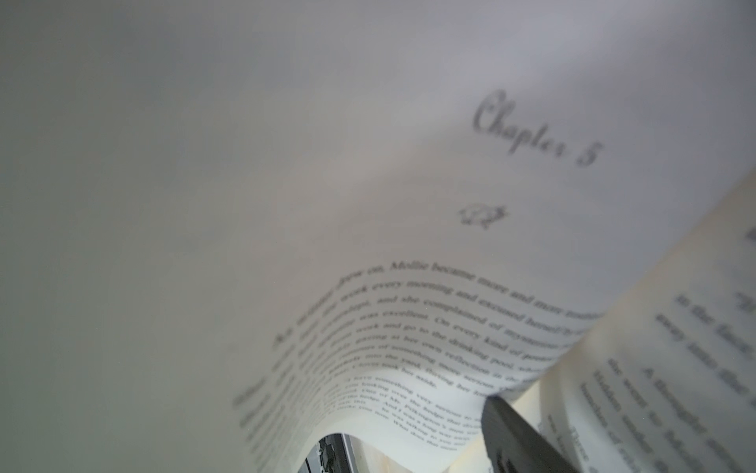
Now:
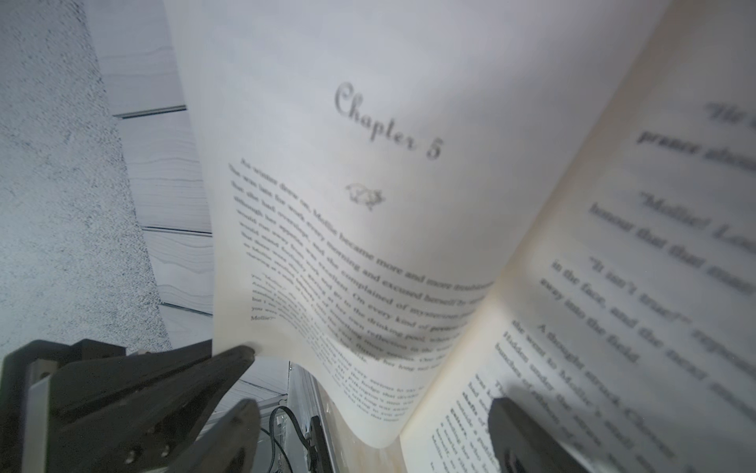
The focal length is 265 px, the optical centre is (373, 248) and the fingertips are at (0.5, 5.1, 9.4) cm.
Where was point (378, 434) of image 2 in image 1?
[429, 462]
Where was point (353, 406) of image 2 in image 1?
[405, 435]
